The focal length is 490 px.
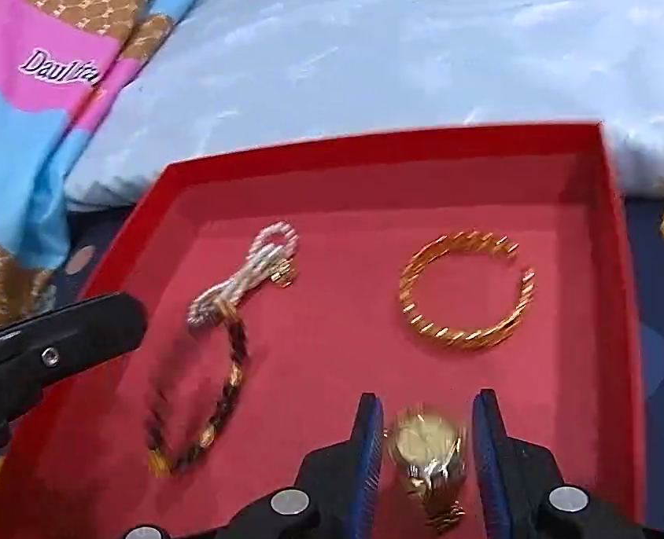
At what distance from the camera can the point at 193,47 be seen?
46.0cm

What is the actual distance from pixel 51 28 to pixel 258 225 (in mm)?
420

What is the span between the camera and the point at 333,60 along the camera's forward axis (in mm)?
325

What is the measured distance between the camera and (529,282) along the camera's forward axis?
18.6 cm

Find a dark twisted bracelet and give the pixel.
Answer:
(205, 414)

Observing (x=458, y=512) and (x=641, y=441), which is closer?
(x=641, y=441)

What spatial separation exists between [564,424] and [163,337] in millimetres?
202

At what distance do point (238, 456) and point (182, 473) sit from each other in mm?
29

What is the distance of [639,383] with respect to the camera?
10.6cm

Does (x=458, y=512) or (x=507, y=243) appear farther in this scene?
(x=507, y=243)

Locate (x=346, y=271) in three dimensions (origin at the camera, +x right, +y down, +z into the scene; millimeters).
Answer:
(7, 1, 237)

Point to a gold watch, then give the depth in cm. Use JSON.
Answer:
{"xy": [429, 457], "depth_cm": 11.9}

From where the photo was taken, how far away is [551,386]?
16.3 cm

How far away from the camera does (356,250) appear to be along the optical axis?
0.800ft

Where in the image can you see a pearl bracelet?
(252, 265)

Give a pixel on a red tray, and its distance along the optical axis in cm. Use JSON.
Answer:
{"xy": [622, 265], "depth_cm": 13.0}

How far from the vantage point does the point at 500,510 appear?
7.3 cm

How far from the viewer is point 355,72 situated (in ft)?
0.99

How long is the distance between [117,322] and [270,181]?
13.9 cm

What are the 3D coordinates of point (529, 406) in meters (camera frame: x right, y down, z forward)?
(0.070, 0.050, 0.161)

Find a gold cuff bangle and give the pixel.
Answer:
(469, 296)

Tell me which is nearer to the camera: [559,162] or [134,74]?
[559,162]
